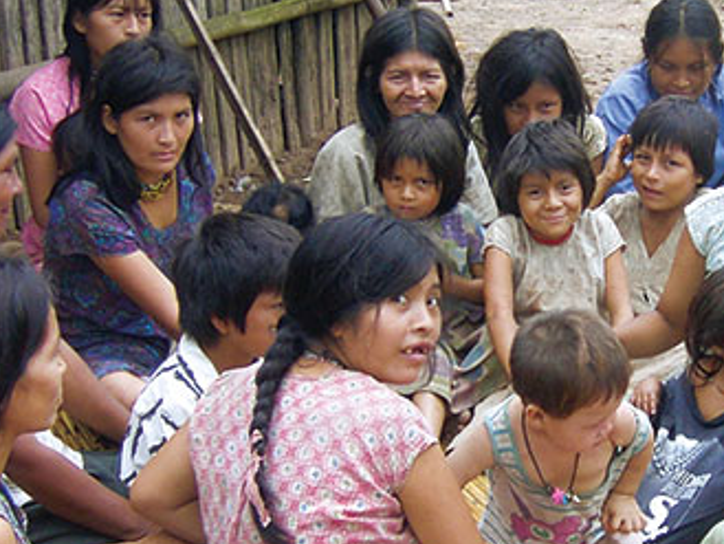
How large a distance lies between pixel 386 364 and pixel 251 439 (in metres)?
0.25

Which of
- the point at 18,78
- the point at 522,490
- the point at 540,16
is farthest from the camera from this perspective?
the point at 540,16

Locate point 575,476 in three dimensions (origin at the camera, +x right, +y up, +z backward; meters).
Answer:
(0.42, -0.41, -3.02)

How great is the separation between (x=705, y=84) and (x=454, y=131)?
1.16m

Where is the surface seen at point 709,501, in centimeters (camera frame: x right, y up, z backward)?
(79, -52, -343)

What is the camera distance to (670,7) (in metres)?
4.65

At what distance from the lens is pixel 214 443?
254 cm

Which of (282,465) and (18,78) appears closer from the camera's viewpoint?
(282,465)

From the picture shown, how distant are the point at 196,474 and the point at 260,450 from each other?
20cm

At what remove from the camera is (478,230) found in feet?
13.9

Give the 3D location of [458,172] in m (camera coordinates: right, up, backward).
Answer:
(0.25, 0.26, -4.00)

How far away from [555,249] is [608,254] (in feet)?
0.49

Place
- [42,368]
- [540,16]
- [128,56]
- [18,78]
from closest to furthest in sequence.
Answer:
1. [42,368]
2. [128,56]
3. [18,78]
4. [540,16]

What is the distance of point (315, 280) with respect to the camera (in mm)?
2489

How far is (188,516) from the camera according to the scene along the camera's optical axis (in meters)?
2.78

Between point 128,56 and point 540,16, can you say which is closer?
point 128,56

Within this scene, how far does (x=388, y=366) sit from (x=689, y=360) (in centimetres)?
125

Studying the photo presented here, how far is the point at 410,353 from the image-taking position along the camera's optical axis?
2.54 meters

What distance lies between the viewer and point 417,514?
2.43 meters

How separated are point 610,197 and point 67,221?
1531mm

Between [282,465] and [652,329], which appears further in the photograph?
[652,329]

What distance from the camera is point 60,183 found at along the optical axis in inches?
149

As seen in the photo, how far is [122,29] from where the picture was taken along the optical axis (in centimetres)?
442
